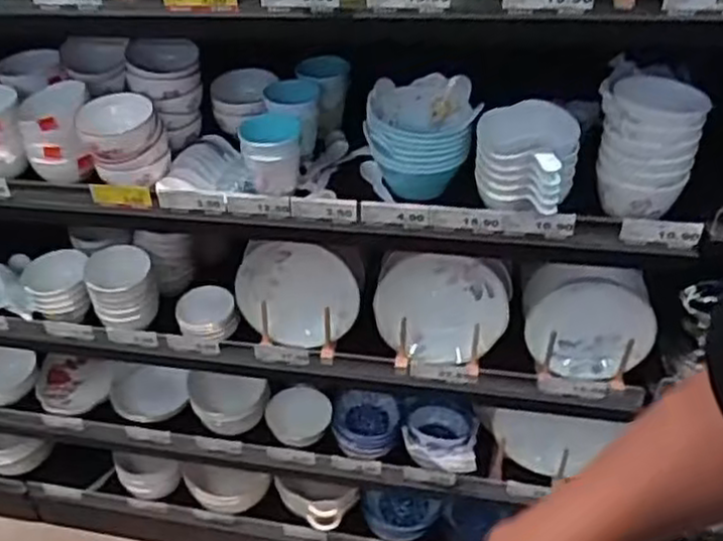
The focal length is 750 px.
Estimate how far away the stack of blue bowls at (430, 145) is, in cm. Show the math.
Edge pixels: (426, 75), (425, 202)
Actual size ≈ 18.9 cm
Apparent size = sqrt((426 - 425)^2 + (202 - 75)^2) = 127 px
Depth = focal length * actual size / apparent size = 750 * 18.9 / 127 = 111.6 cm
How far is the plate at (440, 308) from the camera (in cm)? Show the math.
Edge pixels: (372, 307), (510, 307)
Actual size ≈ 21.6 cm
Apparent size = 510 - 372 = 138 px
Depth = focal length * actual size / apparent size = 750 * 21.6 / 138 = 117.4 cm
